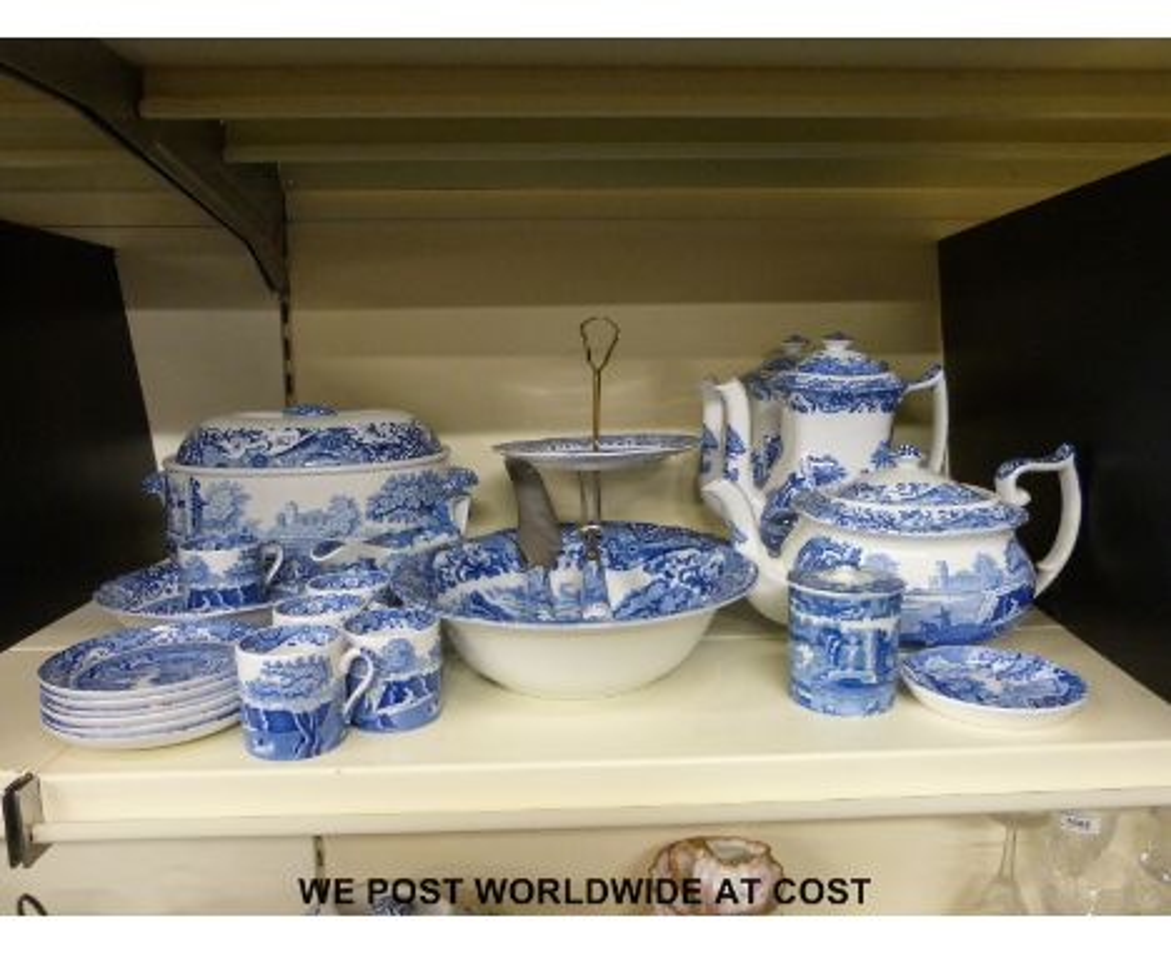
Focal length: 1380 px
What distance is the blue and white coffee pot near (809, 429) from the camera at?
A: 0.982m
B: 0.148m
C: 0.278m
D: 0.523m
A
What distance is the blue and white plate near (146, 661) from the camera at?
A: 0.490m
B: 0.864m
B
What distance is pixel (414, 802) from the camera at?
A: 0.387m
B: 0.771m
B
